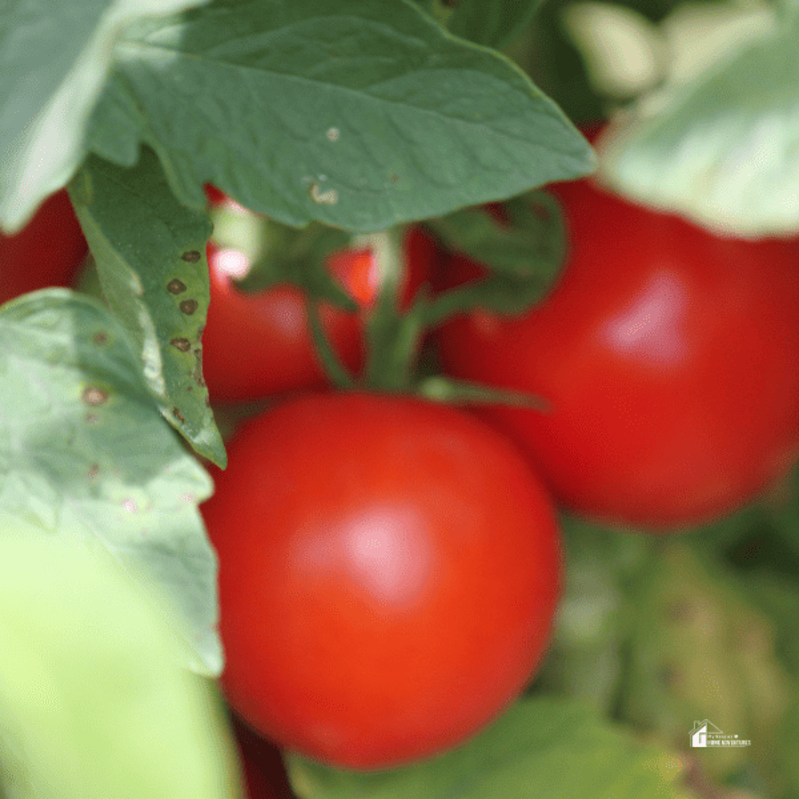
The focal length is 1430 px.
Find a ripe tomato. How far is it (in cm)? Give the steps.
Position in the image: (378, 577)
Endpoints: (368, 396), (386, 766)
Apparent size = √((386 − 368)² + (766 − 396)²) = 370 px
True size ≈ 6.3 cm
Depth = focal length × true size / apparent size = 1430 × 6.3 / 370 = 24.3 cm
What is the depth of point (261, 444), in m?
0.248
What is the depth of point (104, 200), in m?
0.184
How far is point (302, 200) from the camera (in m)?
0.185
